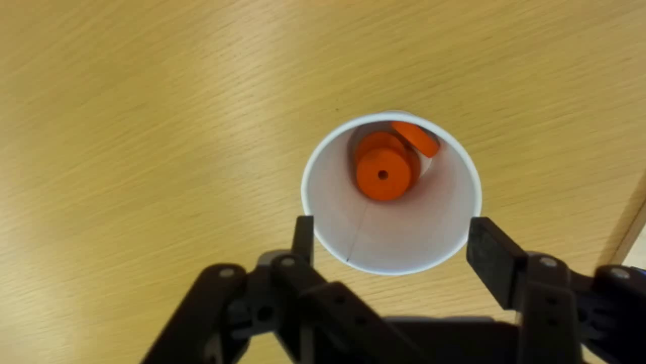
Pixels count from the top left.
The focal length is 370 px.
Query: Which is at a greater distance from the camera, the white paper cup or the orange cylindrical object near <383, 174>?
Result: Of the two, the white paper cup and the orange cylindrical object near <383, 174>, the farther is the orange cylindrical object.
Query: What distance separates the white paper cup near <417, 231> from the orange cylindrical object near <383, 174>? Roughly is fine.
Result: Measured in 3D, the distance from the white paper cup near <417, 231> to the orange cylindrical object near <383, 174> is 2 inches.
